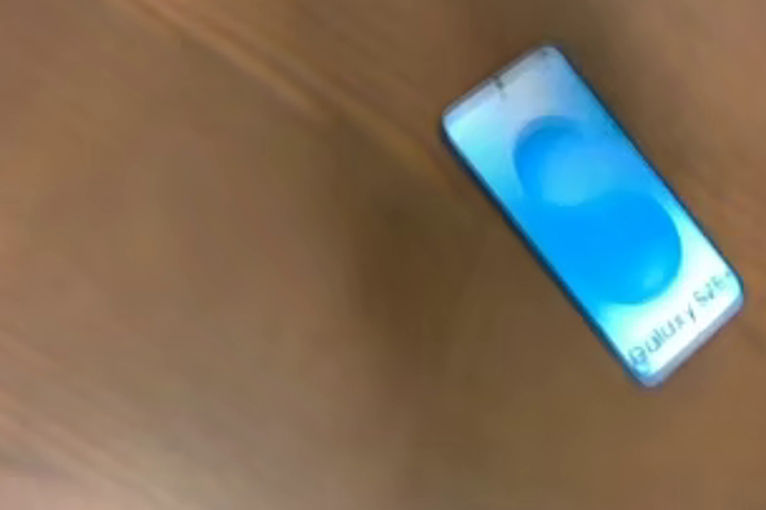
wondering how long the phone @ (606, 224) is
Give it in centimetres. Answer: 16.3 centimetres, roughly.
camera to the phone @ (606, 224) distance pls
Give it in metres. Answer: It's roughly 0.388 metres from the lens.
